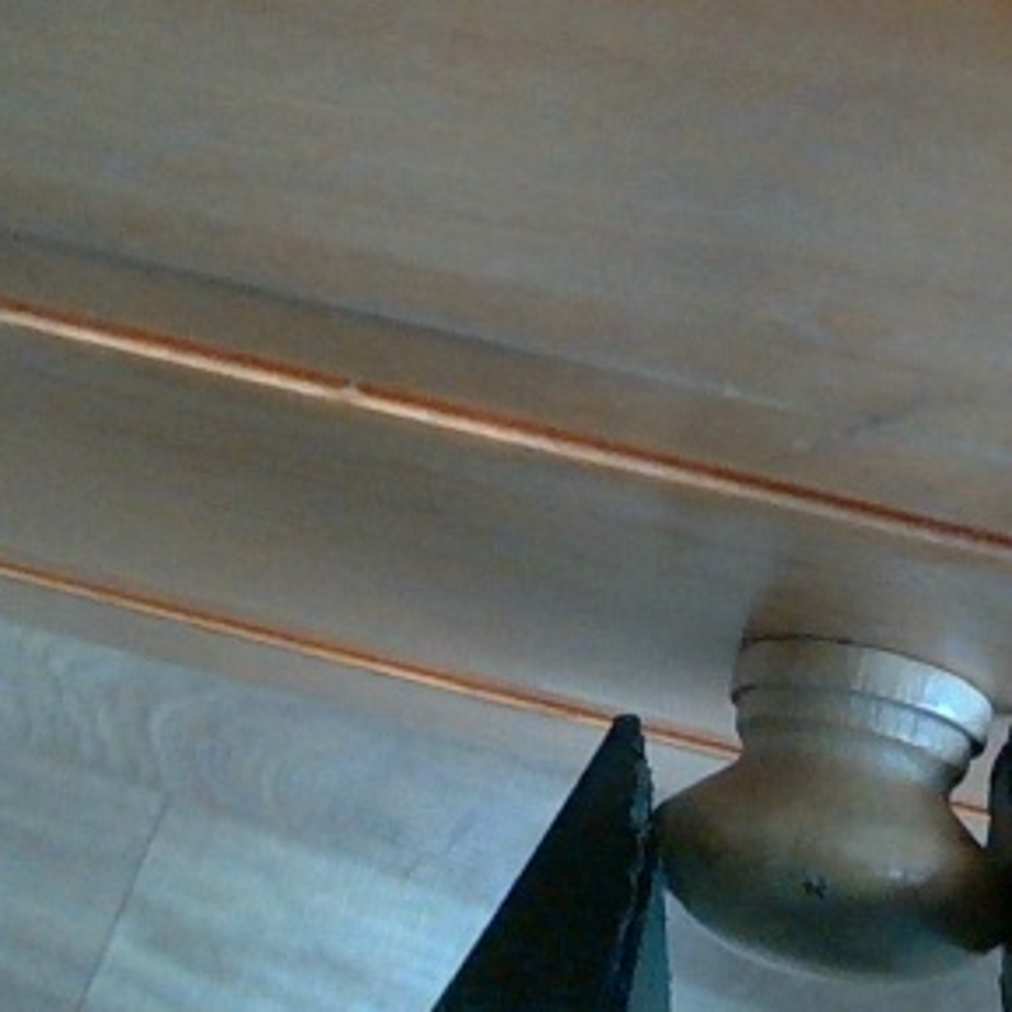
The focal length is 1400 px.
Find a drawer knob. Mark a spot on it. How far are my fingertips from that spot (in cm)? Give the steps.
Where the fingertips would meet: pixel (792, 752), depth ≈ 10.0 cm
Drawer knob: pixel (828, 838), depth ≈ 8.2 cm
Forward = object depth - fingertip depth = 8.2 - 10.0 = -1.8 cm
Right of the fingertips ≈ 0.1 cm
Down from the fingertips ≈ 0.1 cm
Total distance = sqrt(forward^2 + right^2 + down^2) = sqrt((-1.8)^2 + 0.1^2 + 0.1^2) = 1.8 cm
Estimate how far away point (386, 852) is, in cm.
40.2
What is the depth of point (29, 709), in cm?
41.6
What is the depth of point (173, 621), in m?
0.114
